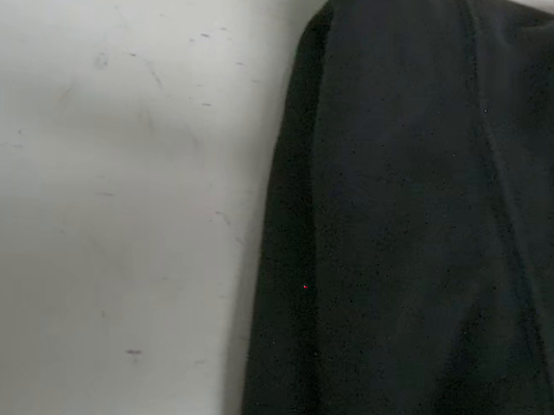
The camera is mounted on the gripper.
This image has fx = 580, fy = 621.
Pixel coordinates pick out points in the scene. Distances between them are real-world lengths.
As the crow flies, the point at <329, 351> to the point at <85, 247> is 7.0 centimeters.
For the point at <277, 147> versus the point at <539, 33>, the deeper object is the point at <539, 33>.
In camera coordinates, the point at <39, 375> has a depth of 14.6 centimeters.
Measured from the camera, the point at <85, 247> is 15.3 centimeters away.
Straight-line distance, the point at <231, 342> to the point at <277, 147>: 5.5 centimeters.
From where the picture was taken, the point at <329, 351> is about 16.4 centimeters away.
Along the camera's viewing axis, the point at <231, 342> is 16.6 centimeters out.
